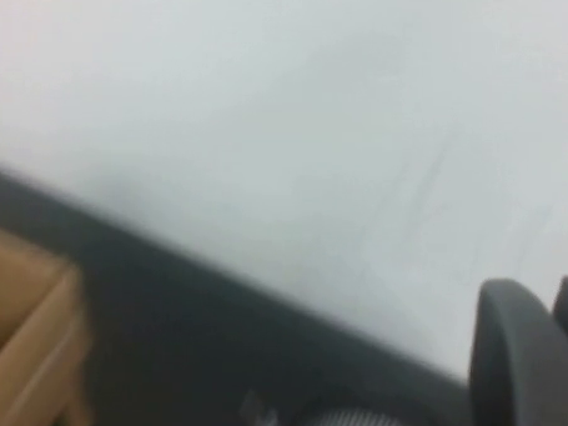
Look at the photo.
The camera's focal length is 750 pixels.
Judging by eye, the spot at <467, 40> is 0.394 m from the camera.
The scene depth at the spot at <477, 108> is 0.416 m.
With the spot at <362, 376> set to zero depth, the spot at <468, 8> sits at -0.146 m.
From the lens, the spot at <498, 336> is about 0.107 m away.
